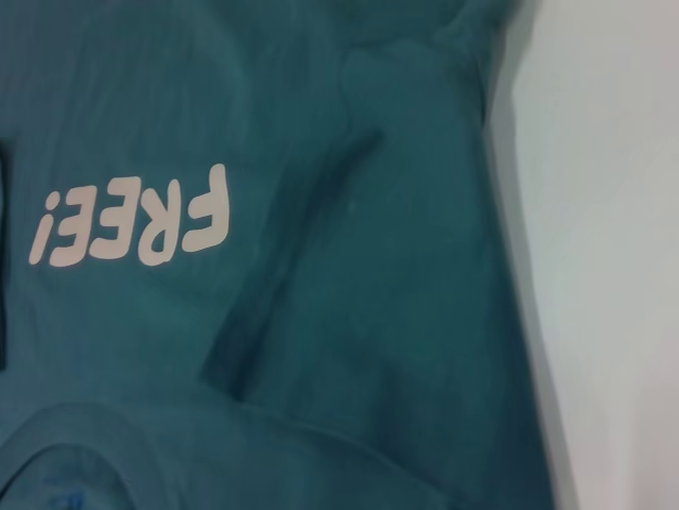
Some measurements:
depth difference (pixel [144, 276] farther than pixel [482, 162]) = 101 mm.
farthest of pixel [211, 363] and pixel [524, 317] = Pixel [211, 363].
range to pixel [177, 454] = 328 mm.
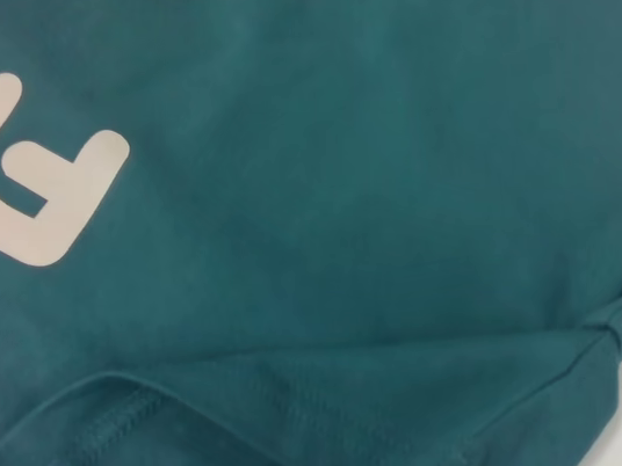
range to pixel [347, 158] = 238 mm.
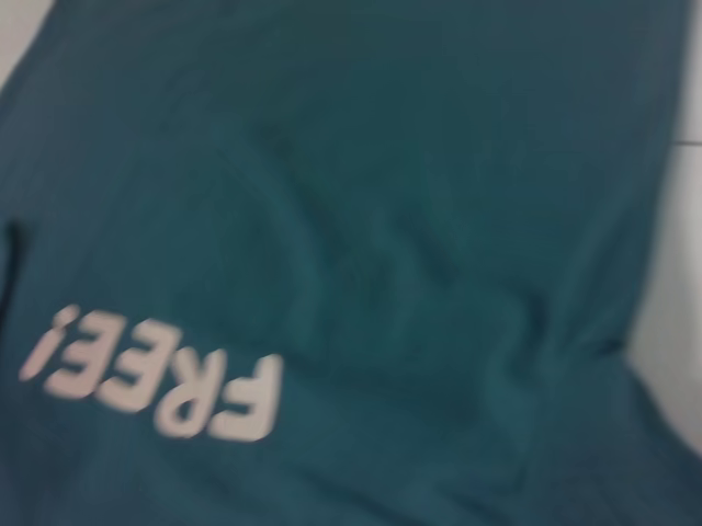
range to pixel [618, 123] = 377 mm.
